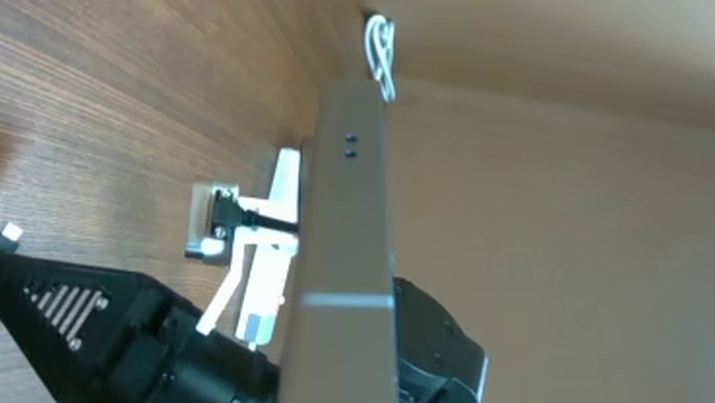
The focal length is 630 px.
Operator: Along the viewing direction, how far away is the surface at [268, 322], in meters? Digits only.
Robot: 0.645
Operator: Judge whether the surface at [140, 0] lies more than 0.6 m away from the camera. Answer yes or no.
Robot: No.
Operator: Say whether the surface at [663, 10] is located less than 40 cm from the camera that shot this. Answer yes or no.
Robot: No.
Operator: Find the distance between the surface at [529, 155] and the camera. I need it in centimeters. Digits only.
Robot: 99.6
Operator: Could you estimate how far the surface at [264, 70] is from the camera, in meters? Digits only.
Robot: 0.567
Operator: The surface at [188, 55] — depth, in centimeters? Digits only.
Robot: 44.3
